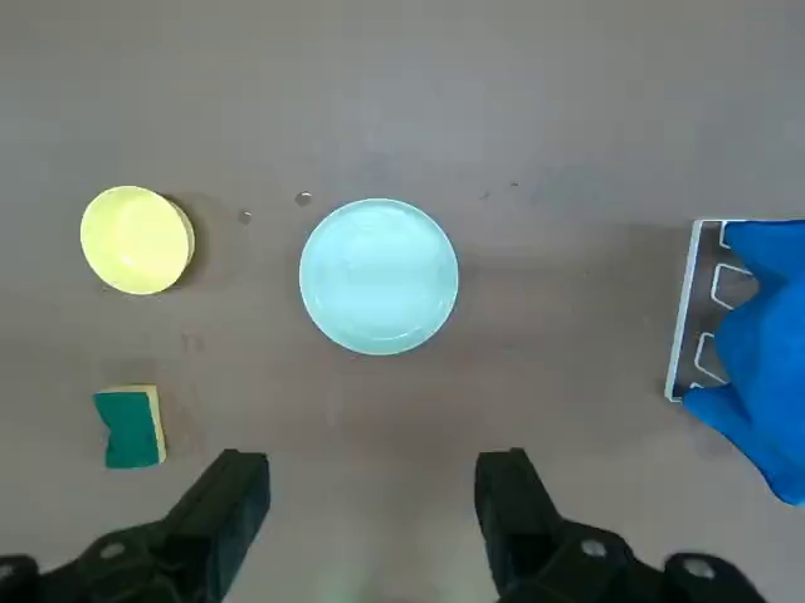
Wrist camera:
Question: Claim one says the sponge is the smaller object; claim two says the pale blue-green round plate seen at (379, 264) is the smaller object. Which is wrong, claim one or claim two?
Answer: claim two

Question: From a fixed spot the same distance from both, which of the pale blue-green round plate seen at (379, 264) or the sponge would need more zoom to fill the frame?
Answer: the sponge

